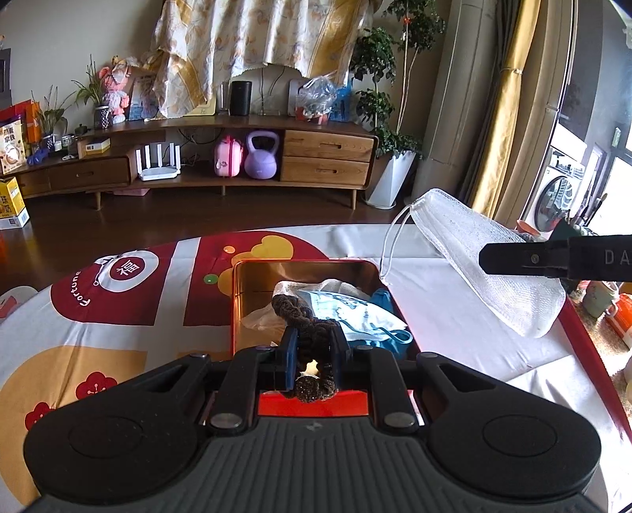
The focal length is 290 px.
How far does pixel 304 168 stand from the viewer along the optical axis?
5.013ft

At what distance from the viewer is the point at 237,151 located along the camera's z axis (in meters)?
1.440

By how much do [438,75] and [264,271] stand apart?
5.745 ft

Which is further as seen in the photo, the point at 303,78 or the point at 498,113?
the point at 303,78

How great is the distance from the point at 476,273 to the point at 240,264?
266mm

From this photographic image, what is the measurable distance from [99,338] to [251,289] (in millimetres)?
210

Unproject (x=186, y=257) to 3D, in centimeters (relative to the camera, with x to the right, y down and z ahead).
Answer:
(-19.5, -0.9, 42.9)

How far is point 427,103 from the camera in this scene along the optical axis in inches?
61.27

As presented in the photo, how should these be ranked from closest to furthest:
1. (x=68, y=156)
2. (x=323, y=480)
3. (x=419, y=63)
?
(x=323, y=480)
(x=68, y=156)
(x=419, y=63)

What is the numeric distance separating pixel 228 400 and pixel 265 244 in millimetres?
429

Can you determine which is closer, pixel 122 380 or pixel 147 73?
pixel 122 380

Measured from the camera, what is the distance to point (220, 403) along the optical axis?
0.066 metres

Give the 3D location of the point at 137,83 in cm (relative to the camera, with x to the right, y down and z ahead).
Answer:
(-101.7, -104.0, 126.0)

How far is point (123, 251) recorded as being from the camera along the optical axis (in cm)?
115.5

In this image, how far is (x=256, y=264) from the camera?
35.6 cm

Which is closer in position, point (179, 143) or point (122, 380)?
point (122, 380)

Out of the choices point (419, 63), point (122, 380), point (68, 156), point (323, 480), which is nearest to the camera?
point (323, 480)

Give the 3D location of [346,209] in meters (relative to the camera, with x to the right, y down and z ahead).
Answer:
(0.199, -0.314, 1.720)

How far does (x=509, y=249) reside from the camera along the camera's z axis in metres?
0.119

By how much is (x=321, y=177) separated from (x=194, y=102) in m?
0.848

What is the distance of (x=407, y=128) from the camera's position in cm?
164.5

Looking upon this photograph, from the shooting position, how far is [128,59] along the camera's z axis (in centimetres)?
112.2

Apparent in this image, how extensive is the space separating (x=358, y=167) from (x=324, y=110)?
0.370m
